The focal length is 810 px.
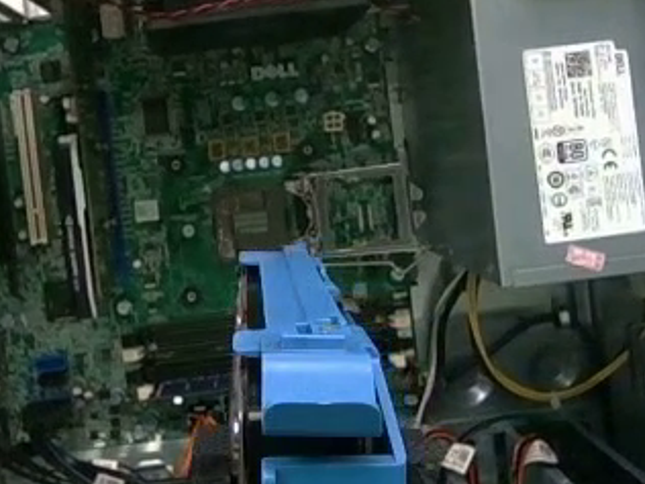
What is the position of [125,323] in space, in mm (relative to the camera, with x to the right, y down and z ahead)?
(-111, 46, 458)

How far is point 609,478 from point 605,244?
141 mm

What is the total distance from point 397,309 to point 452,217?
0.09 metres

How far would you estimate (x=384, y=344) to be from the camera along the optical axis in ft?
1.52

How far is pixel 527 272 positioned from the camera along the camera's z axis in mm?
333

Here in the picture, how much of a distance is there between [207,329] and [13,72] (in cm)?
18.1

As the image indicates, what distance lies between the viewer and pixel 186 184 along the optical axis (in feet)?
1.49

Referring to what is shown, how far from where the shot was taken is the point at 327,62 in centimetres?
45.4

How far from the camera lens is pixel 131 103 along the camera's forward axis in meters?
0.45

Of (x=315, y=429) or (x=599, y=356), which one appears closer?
(x=315, y=429)

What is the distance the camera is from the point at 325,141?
0.46 meters

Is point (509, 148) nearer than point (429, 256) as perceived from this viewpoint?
Yes

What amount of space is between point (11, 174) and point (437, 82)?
23.7 centimetres

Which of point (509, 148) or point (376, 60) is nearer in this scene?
point (509, 148)

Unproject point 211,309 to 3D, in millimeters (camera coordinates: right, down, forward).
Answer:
(-64, 38, 464)

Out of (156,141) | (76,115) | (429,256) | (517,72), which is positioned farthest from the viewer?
(429,256)

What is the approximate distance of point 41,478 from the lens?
1.354 ft

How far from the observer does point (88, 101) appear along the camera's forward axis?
0.40 metres

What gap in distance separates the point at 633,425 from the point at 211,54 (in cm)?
29.5

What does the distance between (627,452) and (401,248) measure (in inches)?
6.08

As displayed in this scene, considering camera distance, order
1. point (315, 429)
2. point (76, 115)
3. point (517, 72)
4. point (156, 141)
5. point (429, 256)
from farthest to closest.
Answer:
1. point (429, 256)
2. point (156, 141)
3. point (76, 115)
4. point (517, 72)
5. point (315, 429)

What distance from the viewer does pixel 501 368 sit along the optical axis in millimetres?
492

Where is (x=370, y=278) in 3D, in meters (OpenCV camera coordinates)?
(0.027, 0.020, 0.471)
